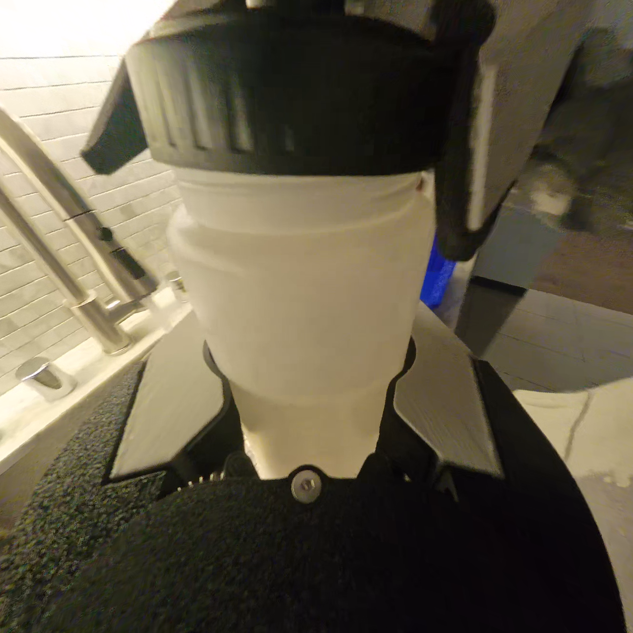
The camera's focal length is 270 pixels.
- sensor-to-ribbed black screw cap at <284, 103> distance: 36 mm
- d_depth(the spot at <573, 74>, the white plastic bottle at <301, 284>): 69 mm
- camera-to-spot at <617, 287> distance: 1936 mm
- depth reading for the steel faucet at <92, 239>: 236 mm
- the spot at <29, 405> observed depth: 422 mm
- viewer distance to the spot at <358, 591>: 40 mm
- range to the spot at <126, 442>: 63 mm
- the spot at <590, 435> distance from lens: 215 mm
